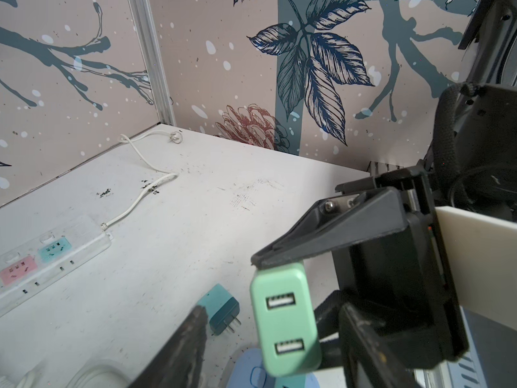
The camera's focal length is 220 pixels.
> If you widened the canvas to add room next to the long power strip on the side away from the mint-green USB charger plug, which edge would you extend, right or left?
left
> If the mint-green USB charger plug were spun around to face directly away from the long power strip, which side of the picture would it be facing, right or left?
right
